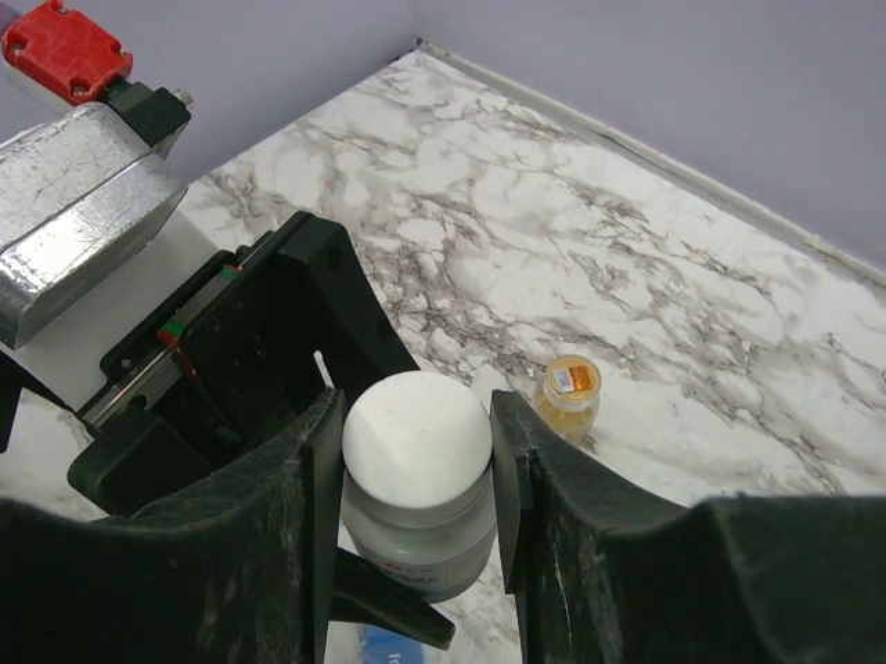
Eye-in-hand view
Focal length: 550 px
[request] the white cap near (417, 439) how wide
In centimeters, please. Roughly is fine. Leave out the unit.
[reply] 4
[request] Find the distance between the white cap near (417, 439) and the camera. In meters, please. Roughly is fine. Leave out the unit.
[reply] 0.14
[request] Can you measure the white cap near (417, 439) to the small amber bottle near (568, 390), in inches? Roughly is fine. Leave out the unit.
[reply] 10
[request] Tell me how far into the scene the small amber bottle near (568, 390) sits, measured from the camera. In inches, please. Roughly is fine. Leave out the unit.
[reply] 15
